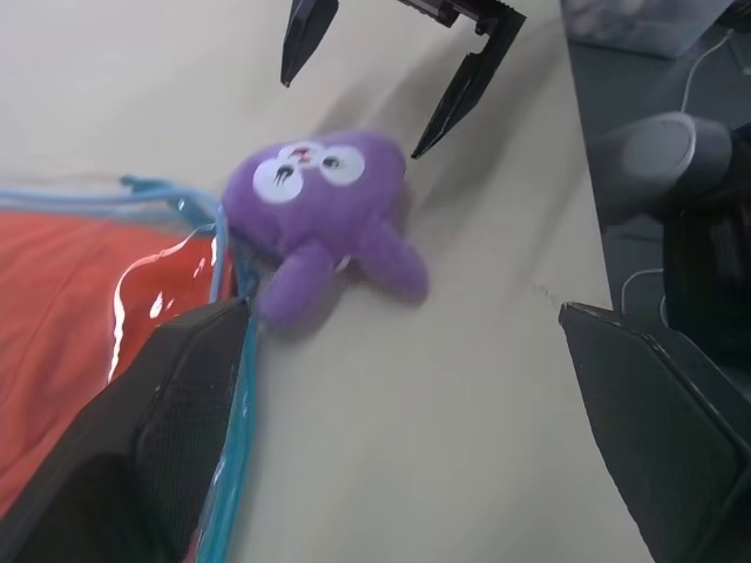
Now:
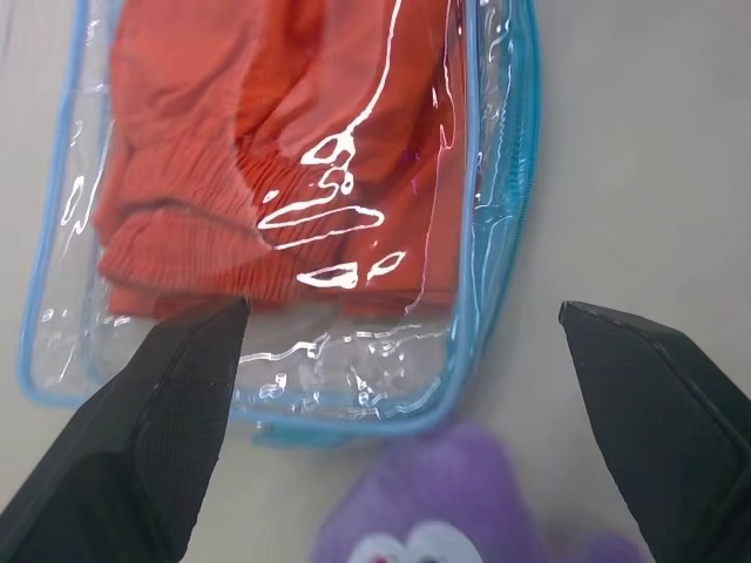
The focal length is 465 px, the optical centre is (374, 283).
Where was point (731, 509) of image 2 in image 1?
on the gripper
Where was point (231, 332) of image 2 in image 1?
on the gripper
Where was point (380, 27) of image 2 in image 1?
moved
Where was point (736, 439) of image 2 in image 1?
on the gripper
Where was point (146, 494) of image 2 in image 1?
on the gripper
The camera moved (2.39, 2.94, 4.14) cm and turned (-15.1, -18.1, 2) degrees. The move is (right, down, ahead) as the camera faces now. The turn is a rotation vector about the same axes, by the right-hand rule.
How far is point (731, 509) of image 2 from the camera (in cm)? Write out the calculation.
In image 1: it moves with the camera, so can't triangulate
Estimated depth ~ 5.8 cm
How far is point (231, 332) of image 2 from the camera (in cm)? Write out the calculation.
In image 1: it moves with the camera, so can't triangulate
Estimated depth ~ 8.9 cm
